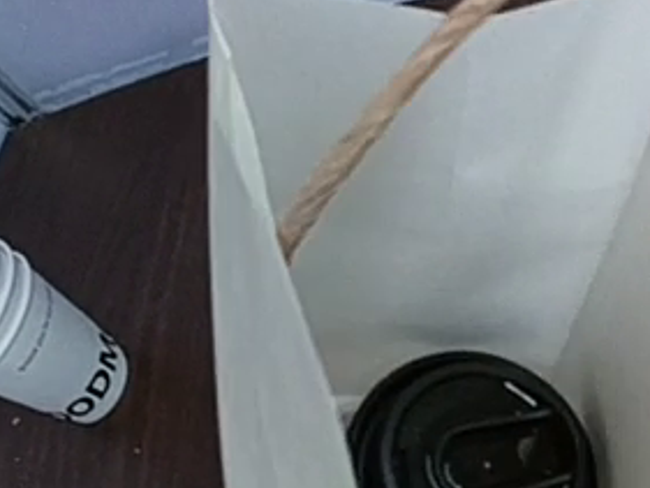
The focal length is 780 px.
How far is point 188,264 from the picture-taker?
54.6 cm

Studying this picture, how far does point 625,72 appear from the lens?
8.09 inches

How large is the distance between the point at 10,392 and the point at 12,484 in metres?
0.114

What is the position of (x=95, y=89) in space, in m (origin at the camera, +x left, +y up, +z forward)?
(0.230, 0.159, 0.757)

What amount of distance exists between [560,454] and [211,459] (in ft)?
0.889

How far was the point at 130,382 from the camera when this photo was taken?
514 millimetres

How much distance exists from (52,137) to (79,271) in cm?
19.8

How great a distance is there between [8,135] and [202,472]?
497 mm

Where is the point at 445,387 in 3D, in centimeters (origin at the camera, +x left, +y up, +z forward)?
(-3.7, -4.4, 23.4)

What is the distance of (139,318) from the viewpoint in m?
0.541

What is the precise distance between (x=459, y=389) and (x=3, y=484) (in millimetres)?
426

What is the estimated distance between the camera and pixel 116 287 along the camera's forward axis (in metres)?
0.570

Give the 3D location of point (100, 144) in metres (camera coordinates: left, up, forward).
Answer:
(0.202, 0.093, 0.684)

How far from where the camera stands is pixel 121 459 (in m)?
0.484

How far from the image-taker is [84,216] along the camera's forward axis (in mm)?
638

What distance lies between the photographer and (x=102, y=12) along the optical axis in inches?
28.25

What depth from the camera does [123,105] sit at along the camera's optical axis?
0.701 metres
